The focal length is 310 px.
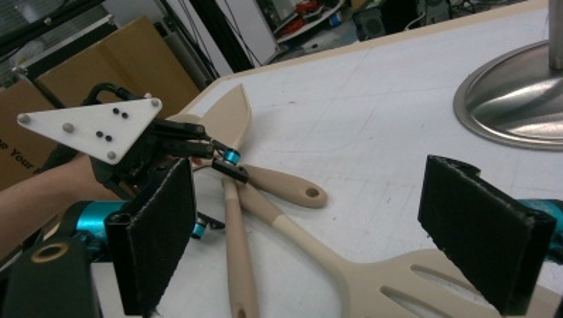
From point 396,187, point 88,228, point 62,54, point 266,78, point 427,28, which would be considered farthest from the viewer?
point 62,54

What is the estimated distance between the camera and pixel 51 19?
3.480 feet

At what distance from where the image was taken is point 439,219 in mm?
89

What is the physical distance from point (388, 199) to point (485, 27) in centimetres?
26.1

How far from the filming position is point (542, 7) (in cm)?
32.6

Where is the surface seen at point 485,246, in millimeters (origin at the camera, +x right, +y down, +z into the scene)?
(47, 20, 71)

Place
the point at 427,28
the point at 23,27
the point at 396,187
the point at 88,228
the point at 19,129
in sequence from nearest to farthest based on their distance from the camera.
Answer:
the point at 88,228 → the point at 396,187 → the point at 427,28 → the point at 23,27 → the point at 19,129

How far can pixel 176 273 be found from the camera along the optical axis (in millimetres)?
289

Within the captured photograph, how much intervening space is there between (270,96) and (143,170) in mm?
284

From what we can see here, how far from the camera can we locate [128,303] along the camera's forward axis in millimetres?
63

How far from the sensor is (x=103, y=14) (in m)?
2.260

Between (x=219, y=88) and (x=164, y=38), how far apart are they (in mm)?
1733

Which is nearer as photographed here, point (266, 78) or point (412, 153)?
point (412, 153)

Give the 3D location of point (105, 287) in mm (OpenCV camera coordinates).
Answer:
(-191, 140, 327)

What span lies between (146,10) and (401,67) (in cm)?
223.1

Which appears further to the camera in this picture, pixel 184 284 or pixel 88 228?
pixel 184 284

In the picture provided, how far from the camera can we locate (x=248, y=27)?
2.514 metres

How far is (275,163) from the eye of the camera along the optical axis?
1.149 feet

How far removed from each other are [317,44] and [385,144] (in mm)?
2557

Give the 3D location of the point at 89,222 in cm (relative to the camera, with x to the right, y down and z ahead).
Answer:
(-4.5, 1.5, 7.0)

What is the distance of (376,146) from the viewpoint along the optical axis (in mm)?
289

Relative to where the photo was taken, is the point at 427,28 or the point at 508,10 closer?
the point at 508,10

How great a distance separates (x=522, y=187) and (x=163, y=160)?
0.920 ft
